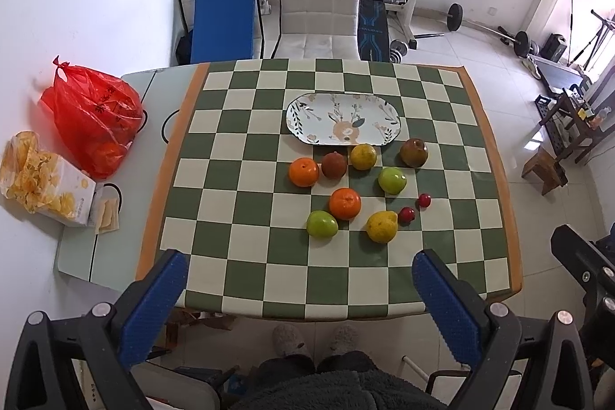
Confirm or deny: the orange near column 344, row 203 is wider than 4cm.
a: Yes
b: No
a
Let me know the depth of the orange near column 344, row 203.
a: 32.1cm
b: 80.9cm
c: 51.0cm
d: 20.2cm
c
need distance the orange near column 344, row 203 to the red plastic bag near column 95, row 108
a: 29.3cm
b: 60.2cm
b
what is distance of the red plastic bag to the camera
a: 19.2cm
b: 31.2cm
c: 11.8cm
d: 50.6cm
d
